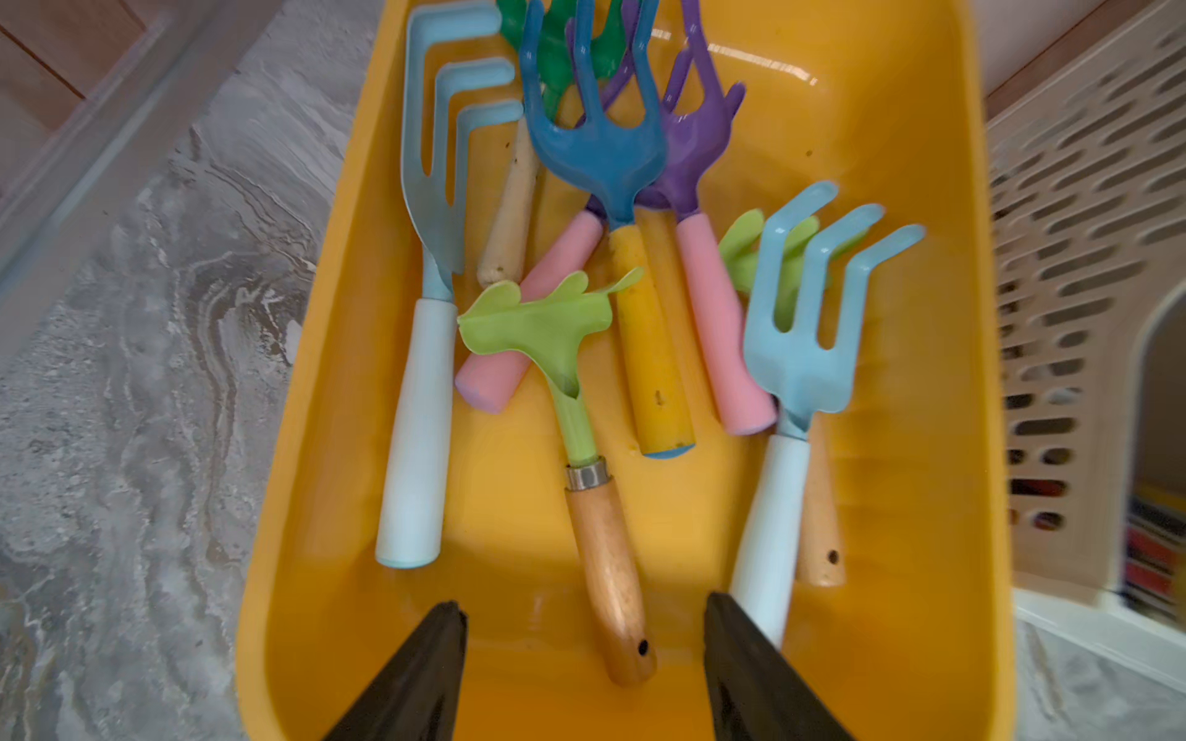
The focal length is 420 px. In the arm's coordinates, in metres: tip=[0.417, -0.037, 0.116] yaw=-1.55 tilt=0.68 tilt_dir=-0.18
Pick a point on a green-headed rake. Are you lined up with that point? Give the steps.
Green-headed rake: at (603, 564)
Spot straight below the gripper: (550, 541)
Error right in the picture ≈ 0.020 m
Error up in the picture ≈ -0.005 m
Picture right, in the arm's axes = (cos(yaw), sin(yaw)) = (cos(-1.55), sin(-1.55)) = (0.021, -1.000)
Picture up, in the arm's axes = (-sin(yaw), cos(yaw)) = (1.000, 0.021)
Move = error right · picture right + error up · picture up = 0.020 · (0.021, -1.000) + (-0.005) · (1.000, 0.021) = (-0.005, -0.020) m
Target = tip + move = (0.417, -0.037) + (-0.005, -0.020) = (0.412, -0.057) m
Length of the move = √((-0.005)² + (-0.020)²) = 0.021 m
Lined up (within 0.02 m)? 0.021 ≥ 0.02, so no
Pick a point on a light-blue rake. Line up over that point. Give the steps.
Light-blue rake: at (802, 360)
Spot straight below the gripper: (550, 541)
Error right in the picture ≈ 0.115 m
Error up in the picture ≈ 0.077 m
Picture right, in the arm's axes = (cos(yaw), sin(yaw)) = (cos(-1.55), sin(-1.55)) = (0.021, -1.000)
Picture up, in the arm's axes = (-sin(yaw), cos(yaw)) = (1.000, 0.021)
Move = error right · picture right + error up · picture up = 0.115 · (0.021, -1.000) + 0.077 · (1.000, 0.021) = (0.079, -0.113) m
Target = tip + move = (0.417, -0.037) + (0.079, -0.113) = (0.496, -0.150) m
Length of the move = √(0.079² + (-0.113)²) = 0.138 m
Lined up before the move (within 0.02 m)? 0.138 ≥ 0.02, so no
